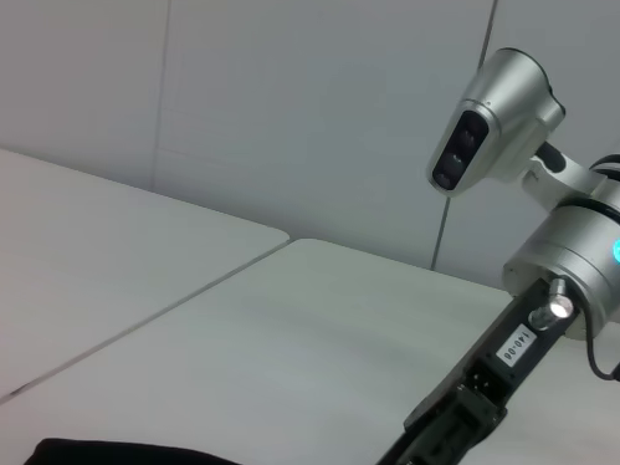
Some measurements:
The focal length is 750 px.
Query: Depth estimate for pixel (61,317), please.
Result: 58.7 centimetres
Query: Give me the direct distance from pixel (370,77) to pixel (364,71).
Result: 1.0 centimetres
Query: Depth reading at pixel (568,60)?
Result: 78.9 centimetres
Query: camera to pixel (4,65) distance pls
Result: 100.2 centimetres
Query: Pick the farther one: pixel (254,88) or pixel (251,357).
Result: Pixel (254,88)
Query: Range to pixel (364,71)?
Result: 85.9 centimetres
Query: Range to pixel (370,77)?
Result: 85.9 centimetres
